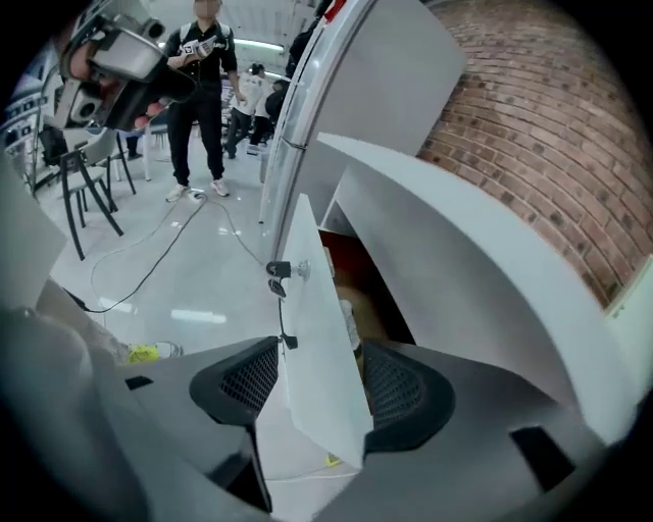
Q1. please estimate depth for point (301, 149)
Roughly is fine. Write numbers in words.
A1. Four hundred sixty-seven millimetres

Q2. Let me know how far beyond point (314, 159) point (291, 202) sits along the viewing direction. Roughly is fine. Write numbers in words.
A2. One hundred eight millimetres

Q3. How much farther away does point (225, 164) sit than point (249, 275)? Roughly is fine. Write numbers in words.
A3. One thousand two millimetres

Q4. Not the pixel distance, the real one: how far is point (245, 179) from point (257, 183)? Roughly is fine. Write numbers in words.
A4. One hundred sixty-four millimetres

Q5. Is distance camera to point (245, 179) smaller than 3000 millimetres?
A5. Yep

